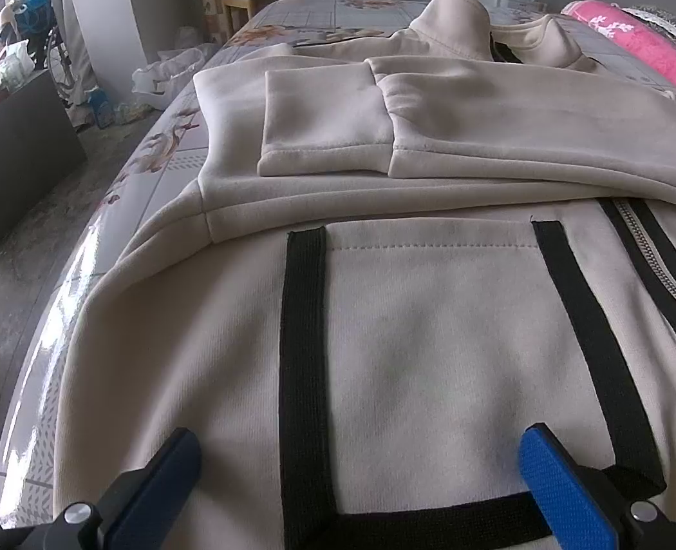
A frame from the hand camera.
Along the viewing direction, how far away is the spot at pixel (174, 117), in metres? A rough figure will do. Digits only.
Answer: 0.26
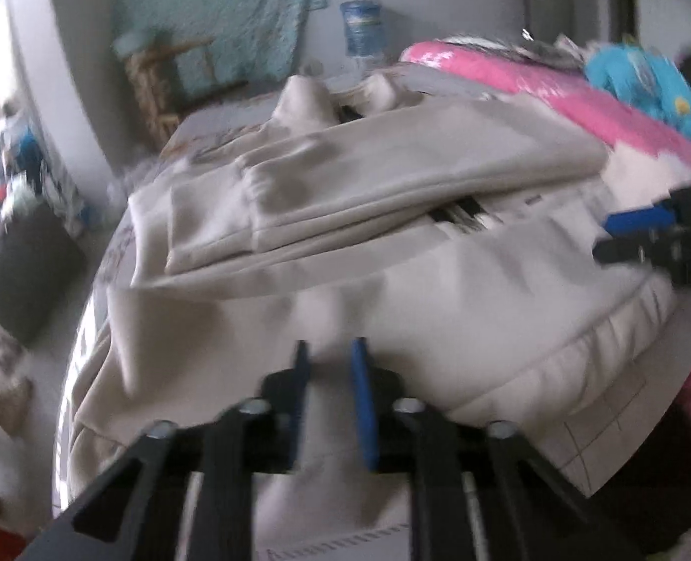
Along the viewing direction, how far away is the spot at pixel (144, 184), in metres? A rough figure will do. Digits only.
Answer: 0.32
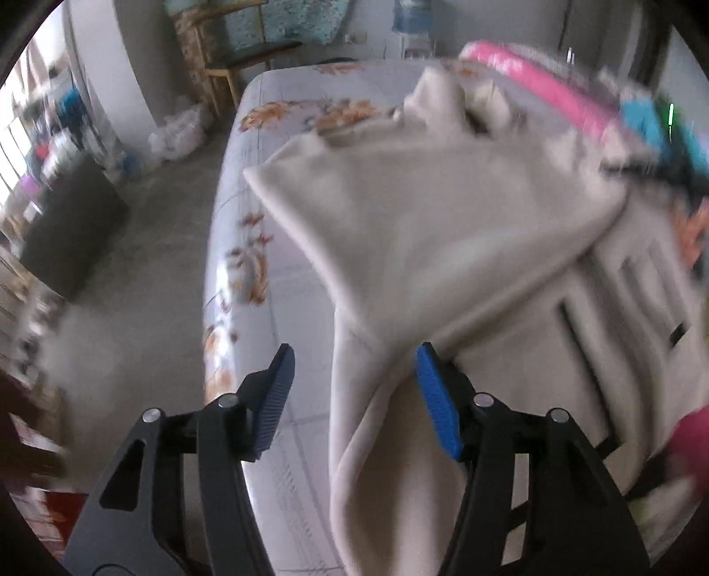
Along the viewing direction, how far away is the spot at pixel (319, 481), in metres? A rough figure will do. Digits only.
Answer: 0.11
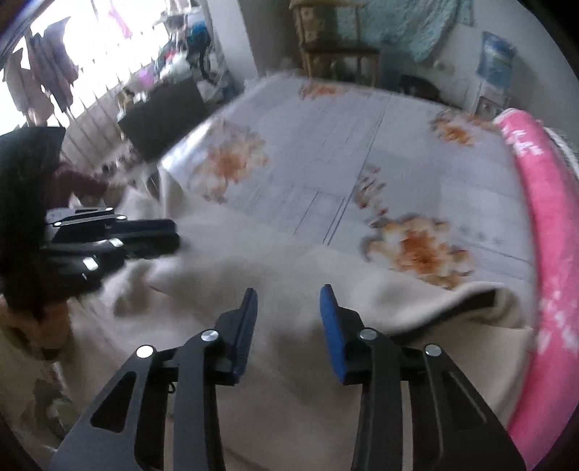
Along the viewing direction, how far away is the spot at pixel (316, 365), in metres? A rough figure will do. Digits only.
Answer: 0.13
